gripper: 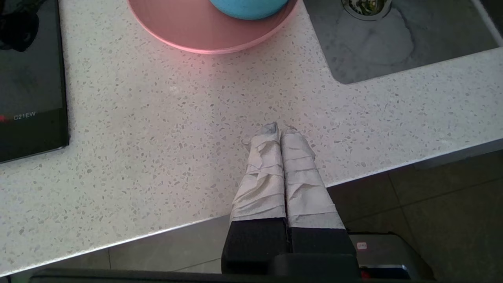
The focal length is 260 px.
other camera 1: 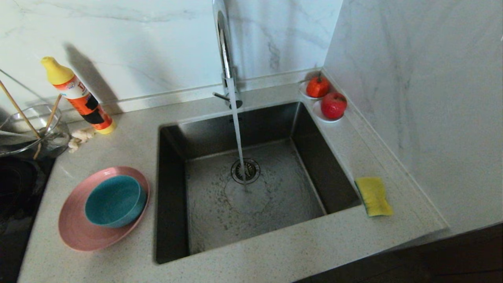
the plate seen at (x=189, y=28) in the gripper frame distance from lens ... 297 millimetres.
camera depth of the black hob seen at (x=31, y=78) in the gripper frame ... 279 millimetres.
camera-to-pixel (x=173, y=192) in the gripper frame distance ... 252 millimetres.
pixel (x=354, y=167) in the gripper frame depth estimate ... 256 millimetres.
